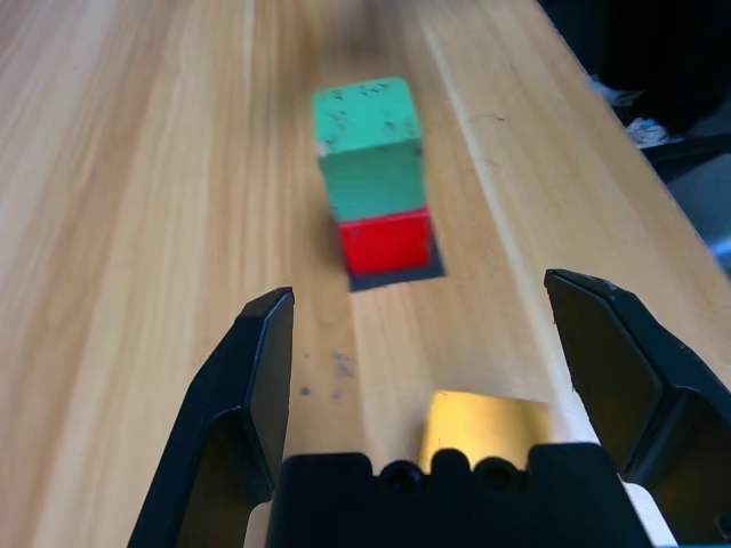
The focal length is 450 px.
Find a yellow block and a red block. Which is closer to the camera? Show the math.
Yellow block: pixel (486, 427), depth ≈ 14.2 cm
Red block: pixel (392, 242), depth ≈ 21.4 cm
Comparison: 14.2 < 21.4
Closer to the camera: yellow block
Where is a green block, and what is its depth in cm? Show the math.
Location: (367, 120)
Edges: (359, 83), (381, 215)
Apparent size = sqrt((381 - 359)^2 + (215 - 83)^2) = 134 px
True size ≈ 5.7 cm
Distance from the camera = focal length * true size / apparent size = 450 * 5.7 / 134 = 19.1 cm
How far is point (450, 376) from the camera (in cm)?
19.6
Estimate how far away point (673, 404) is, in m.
0.076
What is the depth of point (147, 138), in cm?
32.0
